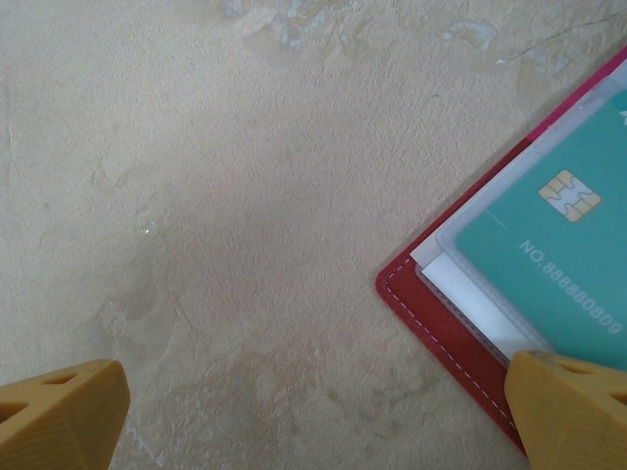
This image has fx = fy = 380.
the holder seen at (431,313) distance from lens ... 105 millimeters
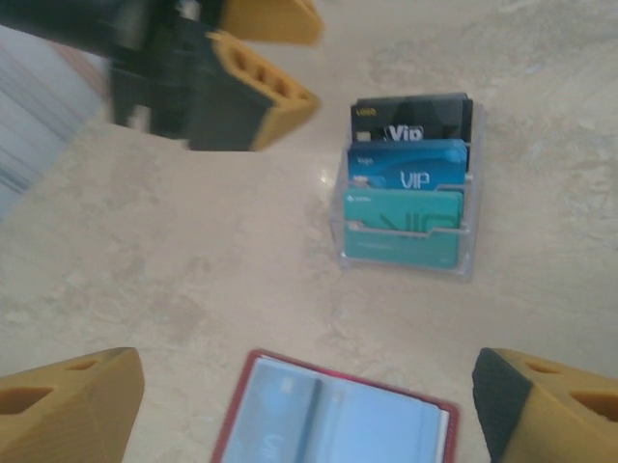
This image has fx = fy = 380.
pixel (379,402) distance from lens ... 253 millimeters
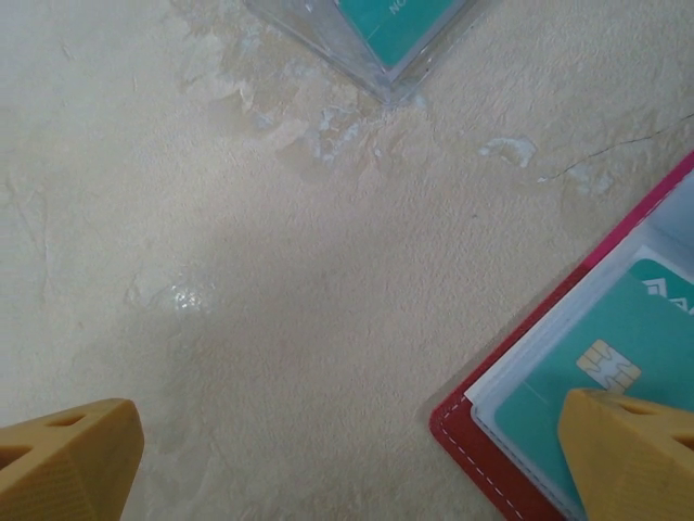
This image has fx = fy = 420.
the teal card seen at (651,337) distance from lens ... 94 millimeters
